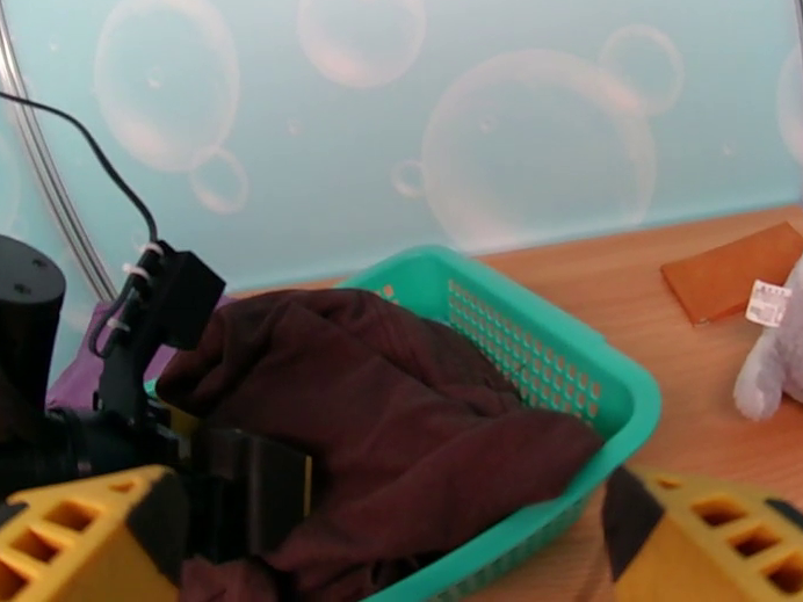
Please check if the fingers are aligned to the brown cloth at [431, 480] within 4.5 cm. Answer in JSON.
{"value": false}

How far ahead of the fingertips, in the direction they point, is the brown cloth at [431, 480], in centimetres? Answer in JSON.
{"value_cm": 6.8}

